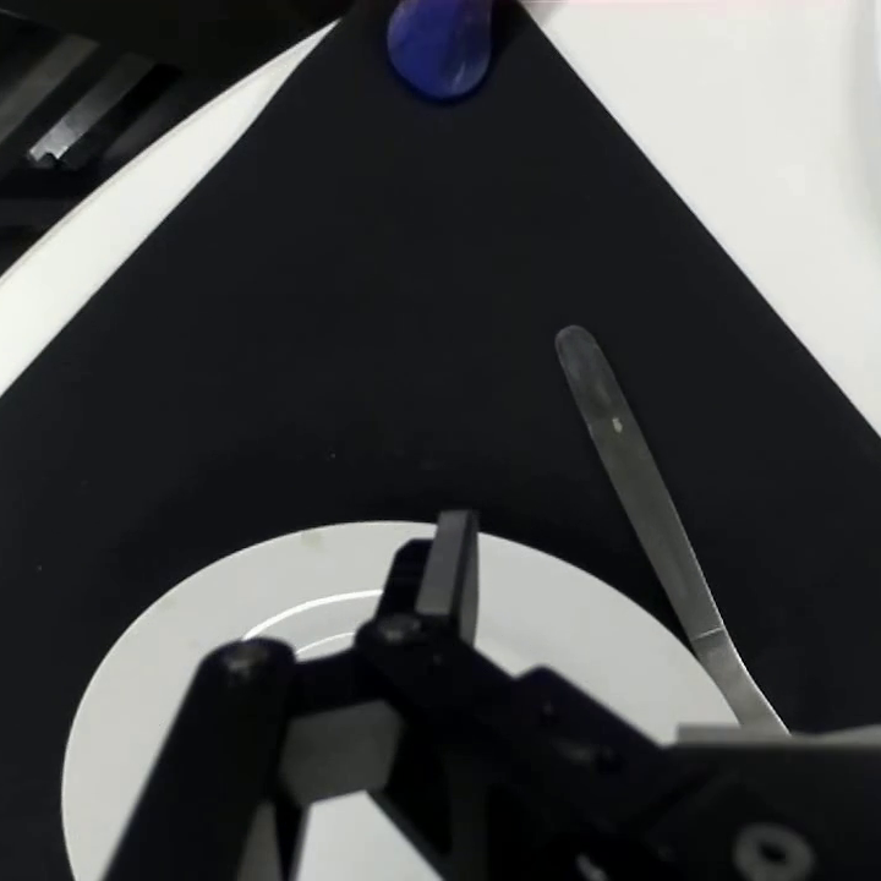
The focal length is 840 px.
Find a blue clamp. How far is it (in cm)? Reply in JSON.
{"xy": [455, 34], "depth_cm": 22.9}
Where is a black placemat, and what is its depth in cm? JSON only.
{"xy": [297, 381], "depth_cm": 26.8}
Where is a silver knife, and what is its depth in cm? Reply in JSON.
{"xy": [591, 377], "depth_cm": 26.2}
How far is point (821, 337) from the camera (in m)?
0.258
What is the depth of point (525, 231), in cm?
25.2
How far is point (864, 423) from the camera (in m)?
0.264
